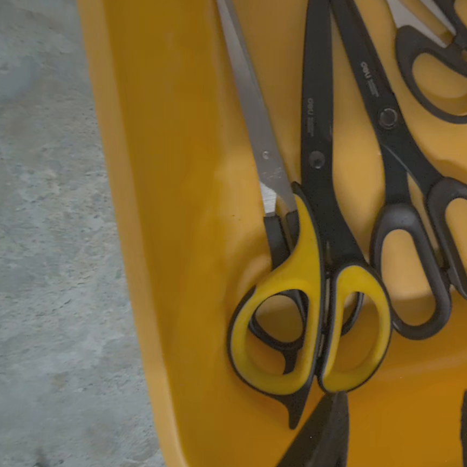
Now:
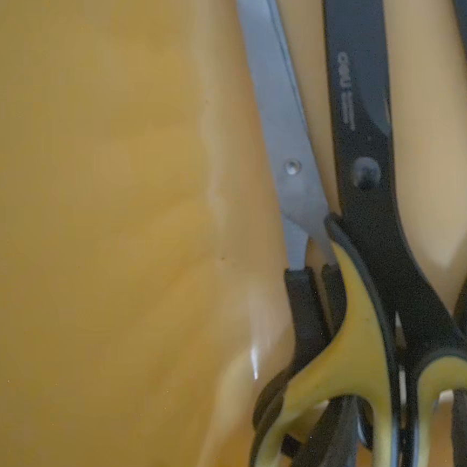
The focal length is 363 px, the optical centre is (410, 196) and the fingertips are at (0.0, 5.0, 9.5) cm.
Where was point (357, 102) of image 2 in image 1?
[315, 122]
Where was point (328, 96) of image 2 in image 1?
[300, 120]
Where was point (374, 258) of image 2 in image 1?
[319, 209]
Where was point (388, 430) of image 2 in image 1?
[318, 311]
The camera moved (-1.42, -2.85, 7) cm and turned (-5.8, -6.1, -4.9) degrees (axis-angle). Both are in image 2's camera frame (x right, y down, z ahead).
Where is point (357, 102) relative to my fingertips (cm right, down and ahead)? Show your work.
Same point in image 1: (315, 122)
Lens distortion: small, but non-square pixels can throw off triangulation
Depth by eye ≈ 8.2 cm
Right of the camera = (x - centre x) * depth / focal length = (357 - 410) * 8.2 / 363 = -1.2 cm
Down from the camera = (y - centre y) * depth / focal length = (102 - 196) * 8.2 / 363 = -2.1 cm
From the fingertips = (right, down, depth) - fingertips = (-1.2, -2.1, 8.2) - (0.0, 5.0, 9.5) = (-1.2, -7.1, -1.3) cm
Between the fingers? no
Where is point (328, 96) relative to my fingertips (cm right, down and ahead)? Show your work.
Same point in image 1: (300, 120)
Lens distortion: small, but non-square pixels can throw off triangulation
Depth by eye ≈ 8.2 cm
Right of the camera ≈ -1.9 cm
Down from the camera ≈ -2.1 cm
From the fingertips = (right, down, depth) - fingertips = (-1.9, -2.1, 8.2) - (0.0, 5.0, 9.5) = (-1.9, -7.1, -1.3) cm
Between the fingers? no
